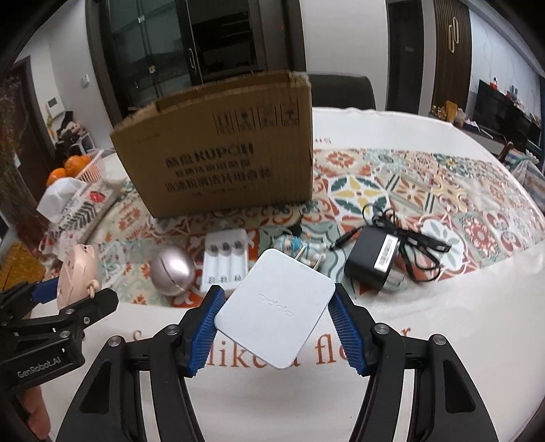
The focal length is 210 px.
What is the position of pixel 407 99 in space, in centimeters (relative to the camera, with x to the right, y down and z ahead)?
(193.5, -198.3, 213.7)

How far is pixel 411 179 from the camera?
28.4 centimetres

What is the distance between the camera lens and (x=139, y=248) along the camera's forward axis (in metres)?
0.245

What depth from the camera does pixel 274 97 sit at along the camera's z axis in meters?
0.159

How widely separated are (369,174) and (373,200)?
0.067 m

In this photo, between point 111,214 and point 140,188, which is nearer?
point 140,188

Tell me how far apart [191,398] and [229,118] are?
255 mm

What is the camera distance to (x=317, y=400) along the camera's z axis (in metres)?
0.122

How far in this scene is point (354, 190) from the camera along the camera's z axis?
275mm

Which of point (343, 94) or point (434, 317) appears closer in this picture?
point (434, 317)

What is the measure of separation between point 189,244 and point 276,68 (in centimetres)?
154.7

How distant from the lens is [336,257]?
0.681ft

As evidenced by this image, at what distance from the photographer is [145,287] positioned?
0.667 ft

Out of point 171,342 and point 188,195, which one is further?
point 188,195

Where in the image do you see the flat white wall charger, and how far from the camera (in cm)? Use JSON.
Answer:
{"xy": [276, 309], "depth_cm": 9.2}

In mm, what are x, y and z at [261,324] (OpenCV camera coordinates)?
(-6, 41, 88)

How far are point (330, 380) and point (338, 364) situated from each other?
0.015 metres

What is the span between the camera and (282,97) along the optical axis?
159 millimetres
